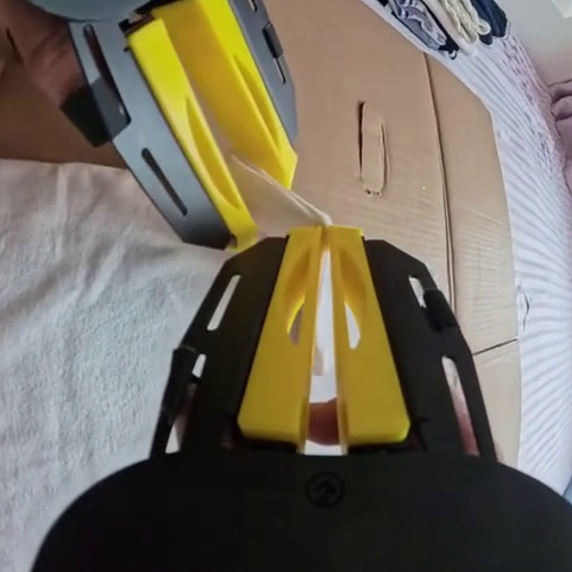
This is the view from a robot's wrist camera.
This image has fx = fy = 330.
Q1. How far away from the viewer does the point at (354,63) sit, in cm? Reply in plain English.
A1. Measured from the camera, the point at (354,63) is 42.4 centimetres away.

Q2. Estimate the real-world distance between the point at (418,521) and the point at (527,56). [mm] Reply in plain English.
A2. The distance from the point at (418,521) to the point at (527,56) is 2124 millimetres.

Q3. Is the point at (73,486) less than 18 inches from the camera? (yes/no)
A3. yes

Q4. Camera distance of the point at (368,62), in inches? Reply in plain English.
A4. The range from the camera to the point at (368,62) is 17.4 inches.

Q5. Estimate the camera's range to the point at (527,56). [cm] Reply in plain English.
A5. The camera sees the point at (527,56) at a depth of 121.8 centimetres.

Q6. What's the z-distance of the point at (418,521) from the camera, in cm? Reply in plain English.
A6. The distance between the lens and the point at (418,521) is 4.5 centimetres.

